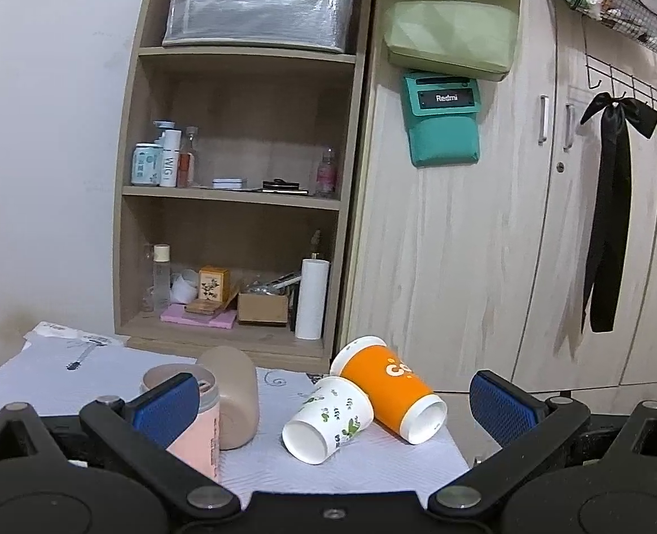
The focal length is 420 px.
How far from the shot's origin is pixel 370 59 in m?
0.771

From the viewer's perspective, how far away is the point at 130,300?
0.901 meters

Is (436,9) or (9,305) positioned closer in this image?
(436,9)

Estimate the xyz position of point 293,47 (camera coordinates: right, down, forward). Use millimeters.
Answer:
(-71, -439, 755)

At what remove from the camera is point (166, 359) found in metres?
0.561

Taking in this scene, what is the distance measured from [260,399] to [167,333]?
472 mm

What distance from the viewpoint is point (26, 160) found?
1080 mm

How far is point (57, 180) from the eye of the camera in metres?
1.107

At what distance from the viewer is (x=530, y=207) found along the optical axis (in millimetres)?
779

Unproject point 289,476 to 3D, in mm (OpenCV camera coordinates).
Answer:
(-37, 196, 357)

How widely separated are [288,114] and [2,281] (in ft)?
3.727

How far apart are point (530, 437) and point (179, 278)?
1.051m

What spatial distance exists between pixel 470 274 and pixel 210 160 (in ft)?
2.341

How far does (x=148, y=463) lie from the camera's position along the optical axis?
62 millimetres

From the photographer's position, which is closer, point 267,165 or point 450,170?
point 450,170

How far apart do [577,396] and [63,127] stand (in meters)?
1.660

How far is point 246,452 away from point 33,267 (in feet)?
3.938

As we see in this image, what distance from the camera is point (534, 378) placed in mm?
857

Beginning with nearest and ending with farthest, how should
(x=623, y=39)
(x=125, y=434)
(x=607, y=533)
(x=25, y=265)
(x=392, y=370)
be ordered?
1. (x=607, y=533)
2. (x=125, y=434)
3. (x=392, y=370)
4. (x=623, y=39)
5. (x=25, y=265)

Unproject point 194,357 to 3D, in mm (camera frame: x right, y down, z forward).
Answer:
(-284, 189, 842)

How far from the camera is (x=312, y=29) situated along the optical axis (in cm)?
74.5

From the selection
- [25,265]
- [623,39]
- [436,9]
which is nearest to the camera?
[436,9]
